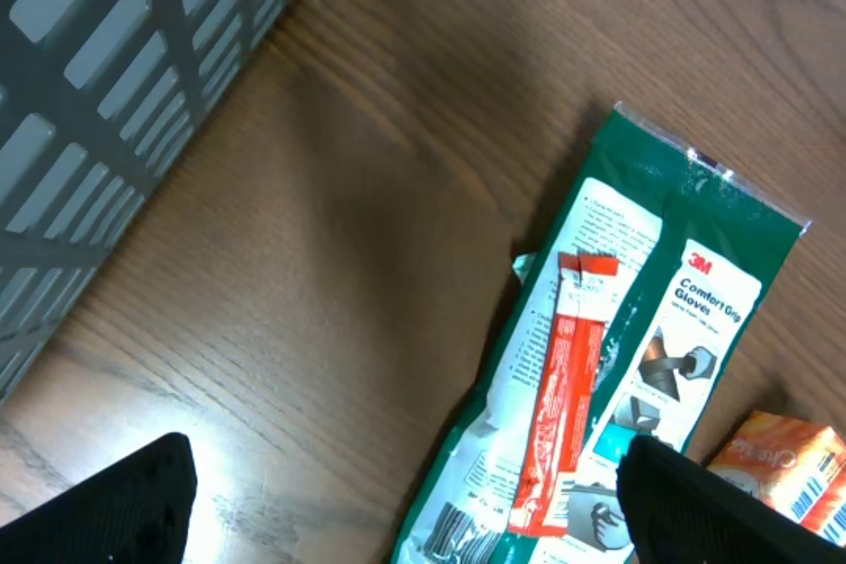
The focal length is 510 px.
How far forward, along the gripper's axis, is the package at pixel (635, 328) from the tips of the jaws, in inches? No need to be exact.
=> 7 inches.
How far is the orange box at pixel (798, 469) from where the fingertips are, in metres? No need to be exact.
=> roughly 0.30 metres
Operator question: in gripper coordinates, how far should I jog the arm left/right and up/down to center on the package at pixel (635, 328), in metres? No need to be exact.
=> You'd move 0.13 metres right and 0.07 metres down.
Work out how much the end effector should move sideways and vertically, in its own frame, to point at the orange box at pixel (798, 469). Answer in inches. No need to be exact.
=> You'd move 9 inches right and 6 inches down.
